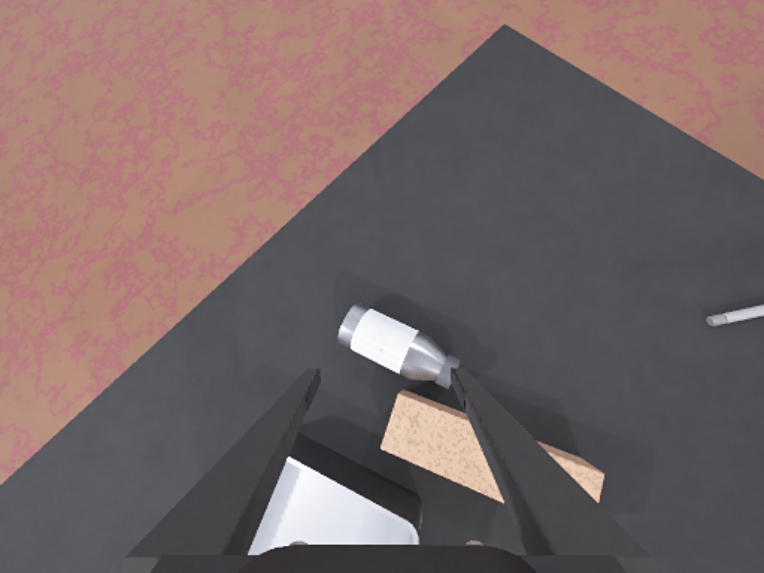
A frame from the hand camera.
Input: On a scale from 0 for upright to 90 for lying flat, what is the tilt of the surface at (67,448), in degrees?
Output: 90
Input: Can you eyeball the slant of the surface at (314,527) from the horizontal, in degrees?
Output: 0
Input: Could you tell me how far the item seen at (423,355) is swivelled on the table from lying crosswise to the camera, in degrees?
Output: 26
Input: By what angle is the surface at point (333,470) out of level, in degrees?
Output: 89
